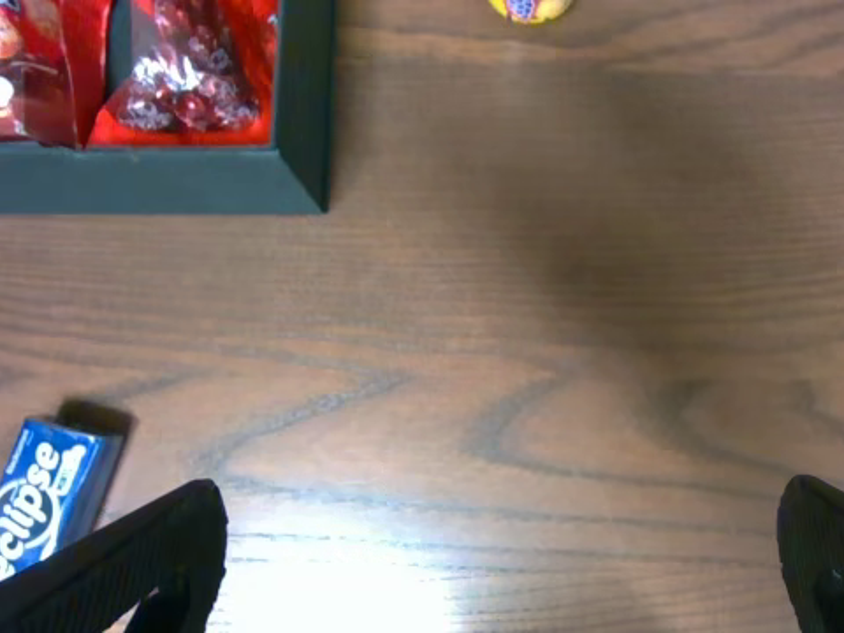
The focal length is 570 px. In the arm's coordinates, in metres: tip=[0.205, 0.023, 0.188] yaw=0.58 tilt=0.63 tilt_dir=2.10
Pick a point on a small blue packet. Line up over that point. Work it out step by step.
Small blue packet: pixel (60, 468)
Where the gripper would land: (479, 462)
Error right in the image: about -0.194 m
Error up in the image: about -0.003 m
Image right, in the arm's axes = (cos(yaw), sin(yaw)) = (cos(0.58), sin(0.58)) = (0.836, 0.548)
Image up, in the arm's axes = (-sin(yaw), cos(yaw)) = (-0.548, 0.836)
Move = error right * image right + error up * image up = -0.194 * (0.836, 0.548) + (-0.003) * (-0.548, 0.836) = (-0.161, -0.109) m
Goal = tip + move = (0.205, 0.023) + (-0.161, -0.109) = (0.044, -0.086) m
Distance to move = sqrt((-0.161)^2 + (-0.109)^2) = 0.194 m
Lined up before moving (within 0.02 m)? 0.194 >= 0.02, so no
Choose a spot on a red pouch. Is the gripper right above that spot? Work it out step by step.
Red pouch: pixel (192, 99)
Where the gripper would land: (479, 462)
Error right in the image: about -0.143 m
Error up in the image: about 0.171 m
Image right, in the arm's axes = (cos(yaw), sin(yaw)) = (cos(0.58), sin(0.58)) = (0.836, 0.548)
Image up, in the arm's axes = (-sin(yaw), cos(yaw)) = (-0.548, 0.836)
Move = error right * image right + error up * image up = -0.143 * (0.836, 0.548) + 0.171 * (-0.548, 0.836) = (-0.213, 0.065) m
Goal = tip + move = (0.205, 0.023) + (-0.213, 0.065) = (-0.008, 0.088) m
Distance to move = sqrt((-0.213)^2 + 0.065^2) = 0.223 m
Lined up (within 0.02 m)? 0.223 >= 0.02, so no
